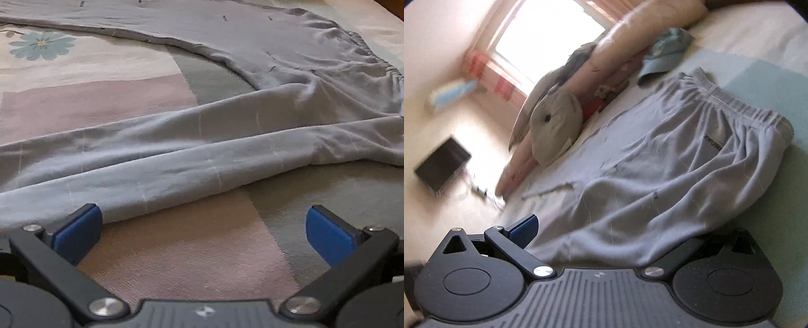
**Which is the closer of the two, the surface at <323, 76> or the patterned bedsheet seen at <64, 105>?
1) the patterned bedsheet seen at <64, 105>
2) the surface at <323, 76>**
1) the patterned bedsheet seen at <64, 105>

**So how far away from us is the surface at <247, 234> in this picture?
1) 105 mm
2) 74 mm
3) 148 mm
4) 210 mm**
4) 210 mm

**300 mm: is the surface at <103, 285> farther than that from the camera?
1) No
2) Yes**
1) No

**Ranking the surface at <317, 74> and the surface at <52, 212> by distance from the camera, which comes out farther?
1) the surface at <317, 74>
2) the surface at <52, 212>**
1) the surface at <317, 74>

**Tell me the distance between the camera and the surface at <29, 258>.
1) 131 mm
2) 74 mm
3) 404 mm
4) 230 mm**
2) 74 mm

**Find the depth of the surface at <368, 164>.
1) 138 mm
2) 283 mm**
2) 283 mm

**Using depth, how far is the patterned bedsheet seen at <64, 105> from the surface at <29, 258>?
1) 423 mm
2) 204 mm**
2) 204 mm

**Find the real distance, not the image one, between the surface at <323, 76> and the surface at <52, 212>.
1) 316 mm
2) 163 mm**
1) 316 mm

